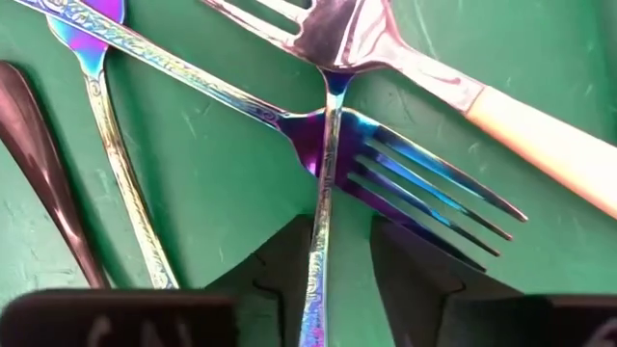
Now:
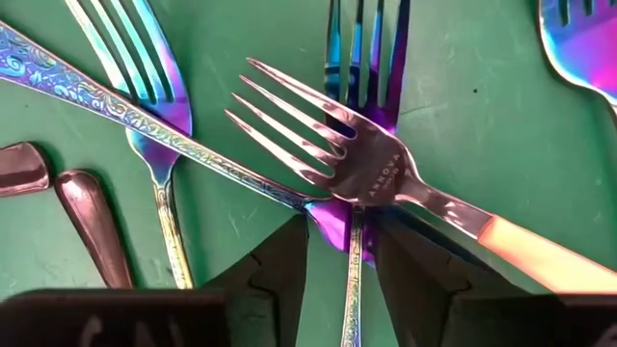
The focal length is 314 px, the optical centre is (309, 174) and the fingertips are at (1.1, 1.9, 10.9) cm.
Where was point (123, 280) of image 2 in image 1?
[64, 198]
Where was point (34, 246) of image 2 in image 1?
out of view
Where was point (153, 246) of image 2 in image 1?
[95, 154]
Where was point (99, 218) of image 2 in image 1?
[24, 120]
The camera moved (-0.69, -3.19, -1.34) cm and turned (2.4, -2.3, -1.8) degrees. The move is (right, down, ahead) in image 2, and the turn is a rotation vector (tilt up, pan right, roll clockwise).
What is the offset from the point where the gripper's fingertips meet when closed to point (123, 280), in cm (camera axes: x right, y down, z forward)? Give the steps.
Match in image 1: (64, 198)
Lens distortion: small
Without the rotation = (64, 198) rotated by (-2.4, 2.3, 1.8) degrees = (82, 203)
Disparity in y = 203 - 280 = -77 px
Pixels from centre = 203 - 174 = 29 px
Depth = (focal length × move down - pixels from centre × move ahead) / disparity = (314 × (-3.19) - 29 × (-1.34)) / (-77) = (-1001.66 - (-38.86)) / (-77) = -962.8 / (-77) = 12.5 cm
Right of the camera = (x - centre x) × depth / focal length = (123 - 309) × 12.5 / 314 = -7.4 cm
Down from the camera = (y - centre y) × depth / focal length = (280 - 174) × 12.5 / 314 = 4.2 cm
From the fingertips = (right, down, depth) - fingertips = (-7.4, 4.2, 12.5) - (1.1, 1.9, 10.9) = (-8.5, 2.3, 1.6) cm
Would closing now pinch that exact spot? no
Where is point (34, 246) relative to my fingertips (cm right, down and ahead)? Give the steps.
Match in image 1: out of view, so can't triangulate
Depth ≈ 12.6 cm
Right of the camera ≈ -11.2 cm
Down from the camera ≈ 2.9 cm
From the fingertips = (right, down, depth) - fingertips = (-11.2, 2.9, 12.6) - (1.1, 1.9, 10.9) = (-12.3, 1.0, 1.7) cm
Would closing now pinch that exact spot? no
